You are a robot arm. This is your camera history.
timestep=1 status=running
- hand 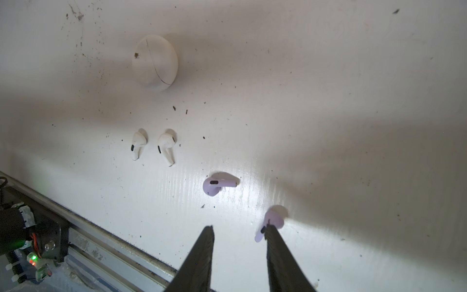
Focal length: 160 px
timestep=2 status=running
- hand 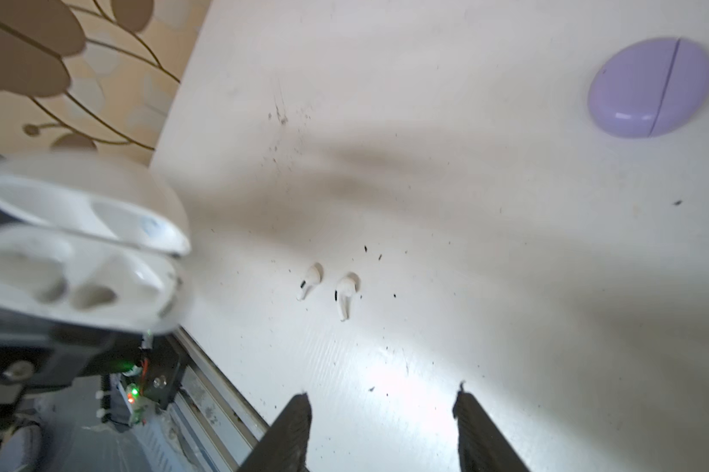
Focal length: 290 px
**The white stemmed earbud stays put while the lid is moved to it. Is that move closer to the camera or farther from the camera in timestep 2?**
Farther.

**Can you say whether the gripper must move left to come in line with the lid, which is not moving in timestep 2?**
Yes.

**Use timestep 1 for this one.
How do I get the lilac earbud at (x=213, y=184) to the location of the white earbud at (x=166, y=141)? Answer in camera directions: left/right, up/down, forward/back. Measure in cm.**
Left by 5.1 centimetres, then up by 3.6 centimetres, then forward by 1.9 centimetres.

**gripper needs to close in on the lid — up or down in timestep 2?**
Up.

